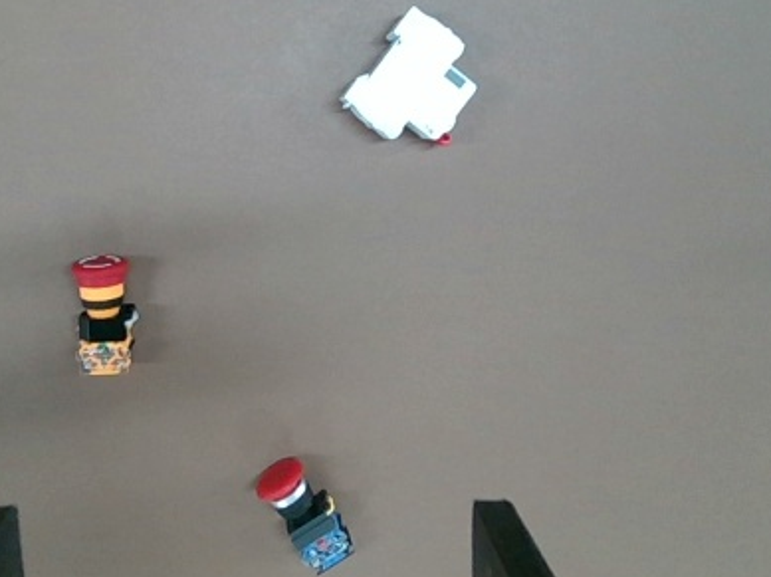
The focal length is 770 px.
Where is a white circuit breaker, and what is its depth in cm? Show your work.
Pixel: (411, 78)
Opposite edges: (379, 138), (456, 37)
Size in the image = √((456 − 379)² + (138 − 37)²) = 127 px
Actual size ≈ 8.1 cm
Depth = focal length × actual size ÷ size in the image = 770 × 8.1 ÷ 127 = 49.1 cm
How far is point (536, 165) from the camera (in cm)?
54.0
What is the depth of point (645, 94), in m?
0.54
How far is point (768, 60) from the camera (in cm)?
53.7
